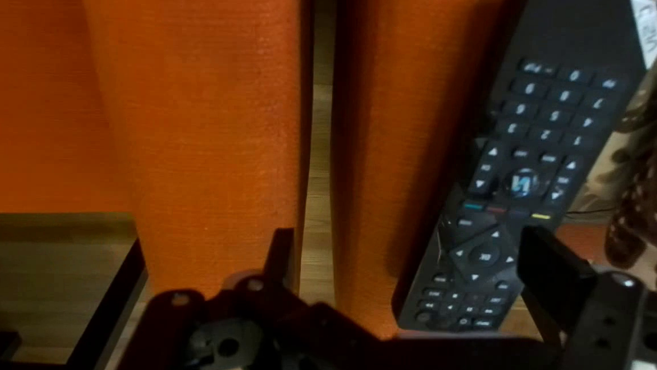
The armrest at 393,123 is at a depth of 183 mm.
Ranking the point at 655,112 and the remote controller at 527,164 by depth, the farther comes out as the point at 655,112.
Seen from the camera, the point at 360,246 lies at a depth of 228 mm.
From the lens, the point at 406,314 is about 201 mm away.
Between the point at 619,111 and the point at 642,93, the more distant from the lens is the point at 642,93.
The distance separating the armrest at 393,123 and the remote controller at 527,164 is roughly 56 mm.
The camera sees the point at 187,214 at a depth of 199 mm.
